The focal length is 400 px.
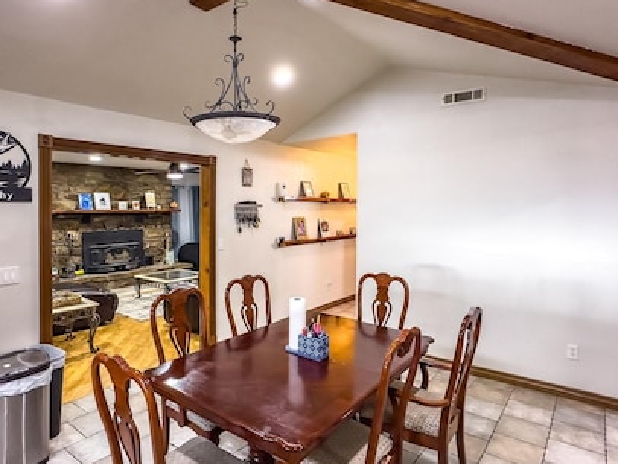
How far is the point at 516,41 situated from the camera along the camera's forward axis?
2.48m

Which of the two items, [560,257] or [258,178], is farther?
[258,178]

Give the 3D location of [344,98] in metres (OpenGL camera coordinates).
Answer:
(0.38, 1.53, -4.51)

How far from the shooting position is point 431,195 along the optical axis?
4097 millimetres

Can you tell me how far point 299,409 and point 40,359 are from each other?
5.97 feet

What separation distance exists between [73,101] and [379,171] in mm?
2981

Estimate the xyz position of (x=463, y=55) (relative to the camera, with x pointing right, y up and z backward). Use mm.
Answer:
(1230, 1438, -3266)

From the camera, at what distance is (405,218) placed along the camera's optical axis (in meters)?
4.26

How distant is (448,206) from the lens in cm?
401

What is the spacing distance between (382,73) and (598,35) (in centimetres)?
218

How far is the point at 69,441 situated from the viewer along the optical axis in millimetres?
2626

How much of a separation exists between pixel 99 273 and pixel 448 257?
19.3 feet

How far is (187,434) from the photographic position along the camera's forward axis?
9.12 feet

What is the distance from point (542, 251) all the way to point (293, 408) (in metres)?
2.83

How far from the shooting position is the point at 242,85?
3.52m

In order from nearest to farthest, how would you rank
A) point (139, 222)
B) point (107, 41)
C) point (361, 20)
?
point (107, 41) < point (361, 20) < point (139, 222)

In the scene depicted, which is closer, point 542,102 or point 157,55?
point 157,55

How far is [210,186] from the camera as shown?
13.7 feet

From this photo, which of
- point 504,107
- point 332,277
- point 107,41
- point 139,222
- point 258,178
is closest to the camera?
point 107,41

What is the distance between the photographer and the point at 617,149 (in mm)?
3215

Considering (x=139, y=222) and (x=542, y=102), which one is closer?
(x=542, y=102)

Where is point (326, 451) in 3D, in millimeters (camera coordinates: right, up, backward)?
(66, -963, -1848)

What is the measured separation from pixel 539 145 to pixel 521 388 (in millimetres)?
2079
